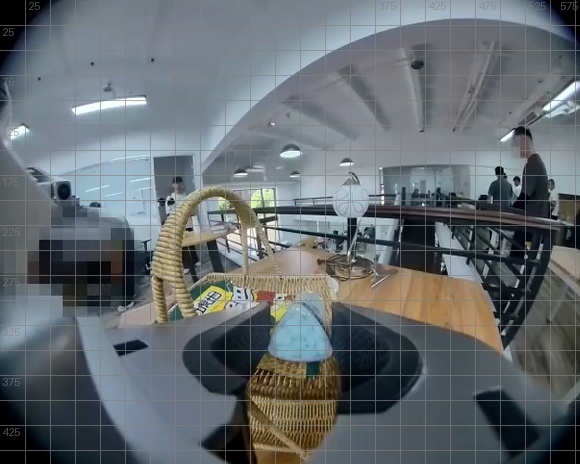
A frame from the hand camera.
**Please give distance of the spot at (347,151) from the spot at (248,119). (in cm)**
Approximately 583 centimeters

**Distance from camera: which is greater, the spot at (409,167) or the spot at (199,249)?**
The spot at (409,167)

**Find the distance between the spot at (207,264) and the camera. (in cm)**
Approximately 272 centimeters

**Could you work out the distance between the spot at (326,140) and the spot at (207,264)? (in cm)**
Approximately 619 centimeters

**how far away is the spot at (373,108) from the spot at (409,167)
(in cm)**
Approximately 321 centimeters

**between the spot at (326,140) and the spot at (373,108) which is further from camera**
The spot at (326,140)

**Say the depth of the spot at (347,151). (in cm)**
Approximately 597 centimeters

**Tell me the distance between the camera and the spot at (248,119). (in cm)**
Approximately 160 centimeters

